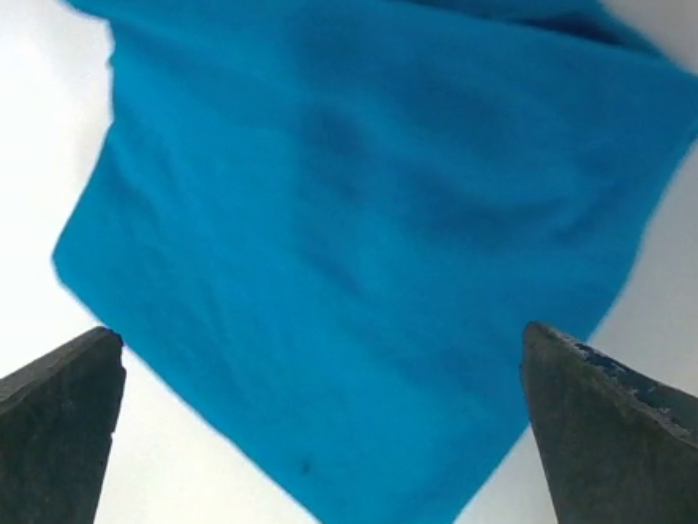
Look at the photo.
[request] Give me the depth of the spot at pixel (222, 330). Tell me briefly.
[reply] Estimated at 0.301 meters.
[request] Taking 0.6 meters as the threshold, is the spot at pixel (64, 217) beyond it from the camera?
[reply] No
[request] Find the distance between the spot at pixel (695, 89) and the camera. Tell me briefly.
[reply] Estimated at 0.194 meters.
[request] quick check: the spot at pixel (614, 512) or the spot at pixel (537, 394) closer to cam? Tell me briefly.
[reply] The spot at pixel (614, 512), by the look of it.
[request] is the spot at pixel (35, 211) behind the spot at pixel (288, 292) depth-wise
[reply] Yes
[request] Taking depth into account, what's the distance between the spot at pixel (288, 292) and the spot at pixel (35, 211)? Tell me briefly.
[reply] Approximately 0.221 meters.
